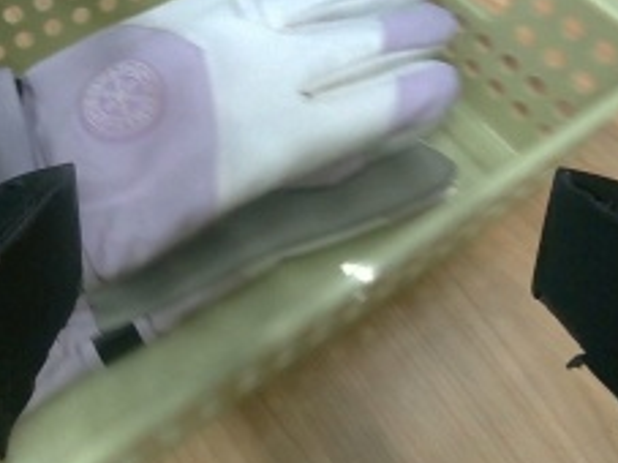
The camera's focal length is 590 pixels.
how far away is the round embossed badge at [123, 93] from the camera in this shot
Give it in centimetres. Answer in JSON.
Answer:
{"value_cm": 20.1}
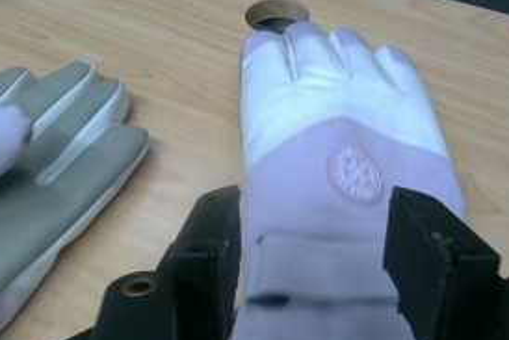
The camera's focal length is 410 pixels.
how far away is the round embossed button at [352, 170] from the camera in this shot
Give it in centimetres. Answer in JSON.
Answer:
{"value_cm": 18.3}
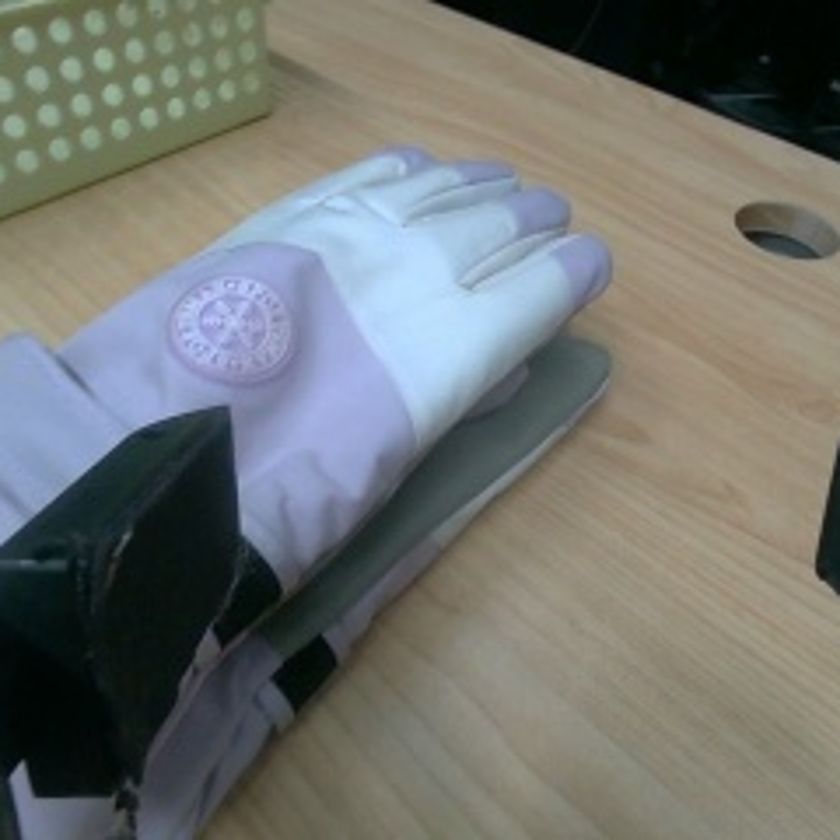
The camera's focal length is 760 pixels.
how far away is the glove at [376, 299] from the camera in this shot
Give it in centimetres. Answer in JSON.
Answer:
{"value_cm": 19.8}
